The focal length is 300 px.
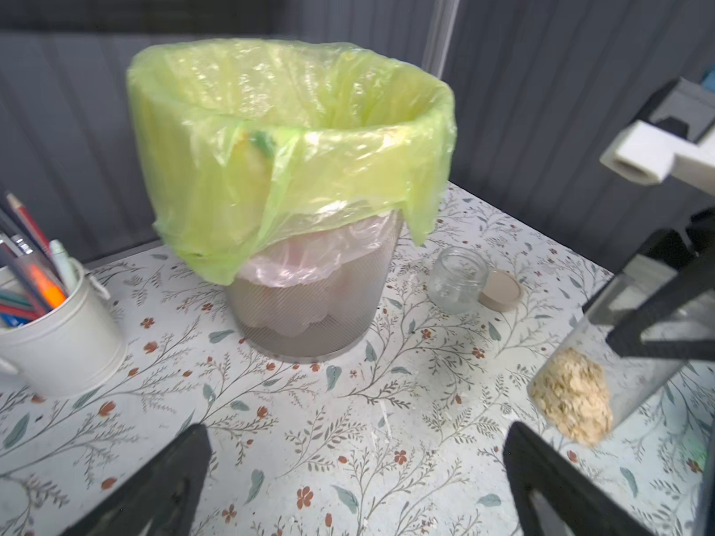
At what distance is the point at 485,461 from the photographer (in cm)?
33.2

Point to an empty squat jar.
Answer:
[458,280]

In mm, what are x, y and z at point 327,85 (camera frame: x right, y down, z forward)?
(-36, -207, 365)

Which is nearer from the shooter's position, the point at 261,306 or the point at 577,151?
the point at 261,306

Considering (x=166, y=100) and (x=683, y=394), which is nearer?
(x=166, y=100)

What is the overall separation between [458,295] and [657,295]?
28.5 cm

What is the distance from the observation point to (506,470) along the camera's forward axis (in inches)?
3.75

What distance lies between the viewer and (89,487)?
0.28m

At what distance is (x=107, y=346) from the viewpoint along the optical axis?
0.33m

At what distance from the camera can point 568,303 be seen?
520mm

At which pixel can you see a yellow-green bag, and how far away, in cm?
[293,185], 18.6 cm

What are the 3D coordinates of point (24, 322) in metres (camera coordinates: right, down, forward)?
(-0.338, 0.052, 0.302)

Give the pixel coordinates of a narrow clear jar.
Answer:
(613, 371)

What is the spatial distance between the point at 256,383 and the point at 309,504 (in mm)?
135

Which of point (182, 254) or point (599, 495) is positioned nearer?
point (599, 495)

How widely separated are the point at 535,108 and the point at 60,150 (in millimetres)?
814

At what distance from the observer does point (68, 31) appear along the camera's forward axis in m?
0.35

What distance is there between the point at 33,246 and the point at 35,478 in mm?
206

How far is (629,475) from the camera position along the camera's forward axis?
0.34 meters

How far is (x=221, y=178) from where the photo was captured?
0.600ft
